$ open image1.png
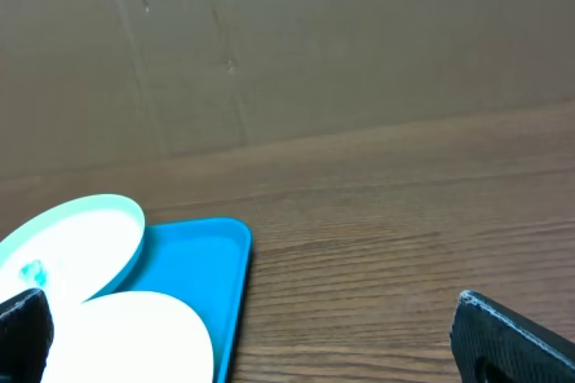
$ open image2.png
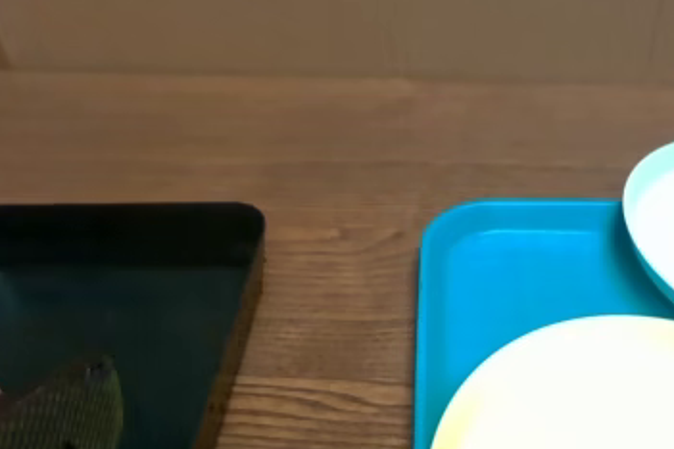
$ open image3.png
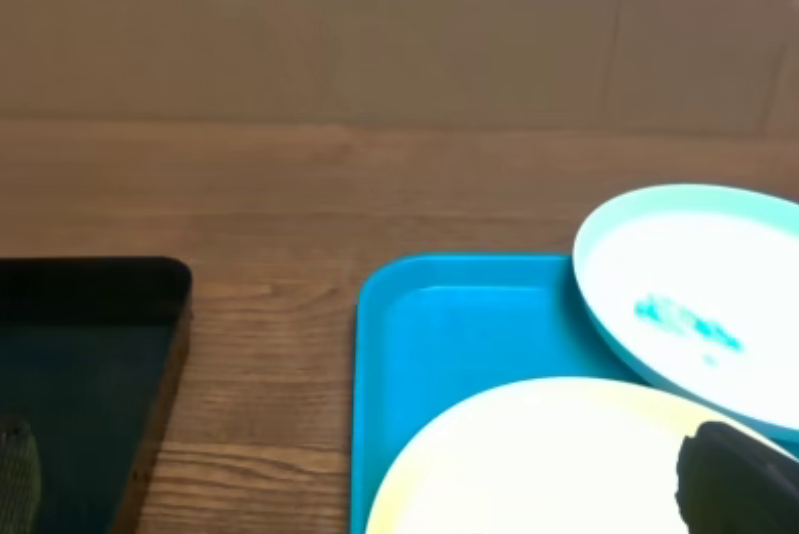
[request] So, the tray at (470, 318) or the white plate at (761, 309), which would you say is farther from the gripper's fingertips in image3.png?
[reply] white plate
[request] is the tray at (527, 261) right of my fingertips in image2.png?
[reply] Yep
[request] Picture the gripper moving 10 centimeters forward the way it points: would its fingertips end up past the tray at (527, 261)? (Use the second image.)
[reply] Nope
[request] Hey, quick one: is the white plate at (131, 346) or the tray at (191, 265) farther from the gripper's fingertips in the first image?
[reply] tray
